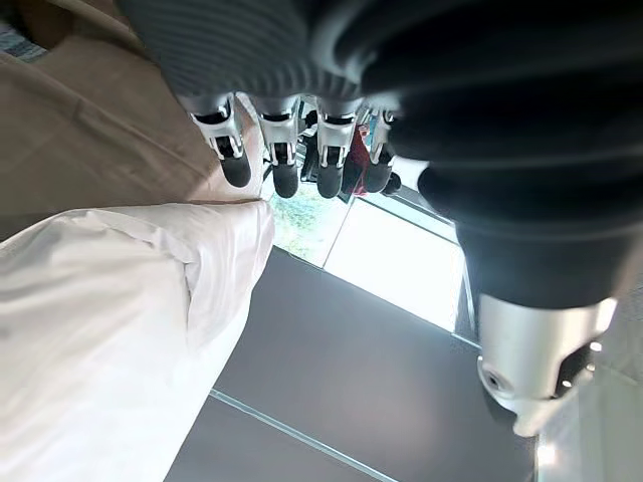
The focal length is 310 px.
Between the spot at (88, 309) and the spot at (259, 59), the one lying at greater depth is the spot at (88, 309).
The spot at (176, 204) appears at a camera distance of 425 mm.
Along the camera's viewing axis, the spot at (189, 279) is 470 mm out.
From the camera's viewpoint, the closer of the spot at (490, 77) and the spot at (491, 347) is the spot at (490, 77).
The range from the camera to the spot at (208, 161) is 497 mm.
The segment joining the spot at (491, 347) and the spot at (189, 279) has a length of 447 mm.
